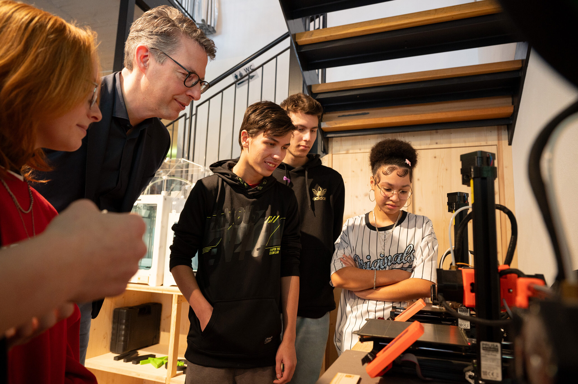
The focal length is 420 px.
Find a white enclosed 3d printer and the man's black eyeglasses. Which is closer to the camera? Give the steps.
White enclosed 3d printer: pixel (164, 216), depth ≈ 179.9 cm
Man's black eyeglasses: pixel (189, 76), depth ≈ 99.7 cm
Compare the depths: 99.7 < 179.9
Closer: man's black eyeglasses
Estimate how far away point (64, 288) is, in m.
0.358
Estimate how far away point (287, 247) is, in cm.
111.9
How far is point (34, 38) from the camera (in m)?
0.490
